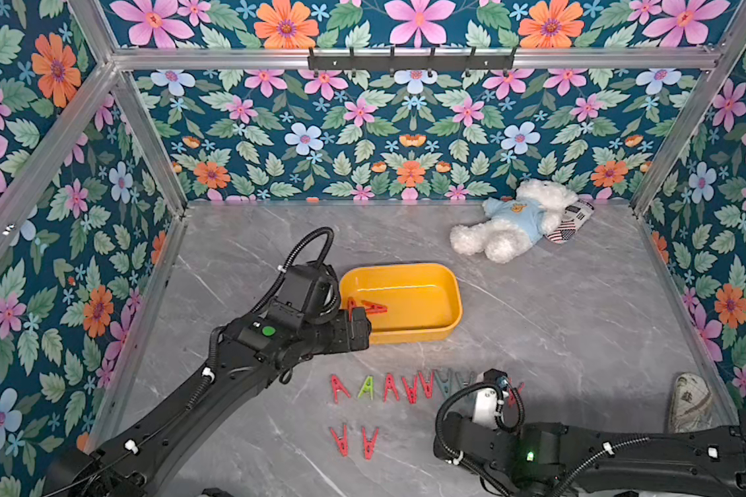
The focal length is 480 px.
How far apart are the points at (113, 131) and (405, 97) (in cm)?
61.0
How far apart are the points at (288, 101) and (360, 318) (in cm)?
54.1
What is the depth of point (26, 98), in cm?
76.2
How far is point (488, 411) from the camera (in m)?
0.736
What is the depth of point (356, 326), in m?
0.752
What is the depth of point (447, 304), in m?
1.031
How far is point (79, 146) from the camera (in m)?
0.892
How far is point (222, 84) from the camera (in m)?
1.004
